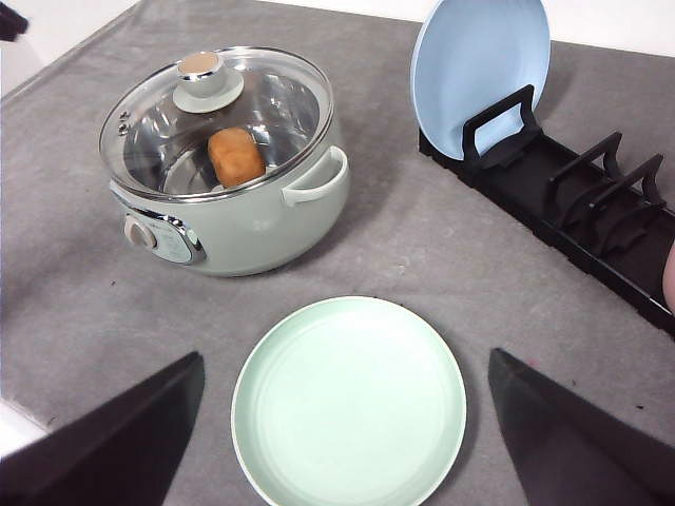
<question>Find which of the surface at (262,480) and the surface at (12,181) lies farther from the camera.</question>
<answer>The surface at (12,181).</answer>
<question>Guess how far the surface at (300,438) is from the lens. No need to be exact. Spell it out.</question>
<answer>Four hundred twelve millimetres.</answer>
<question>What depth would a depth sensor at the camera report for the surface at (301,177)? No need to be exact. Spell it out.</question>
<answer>Four hundred forty-five millimetres.</answer>
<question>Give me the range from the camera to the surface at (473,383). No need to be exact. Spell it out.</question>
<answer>Four hundred thirty-one millimetres.</answer>
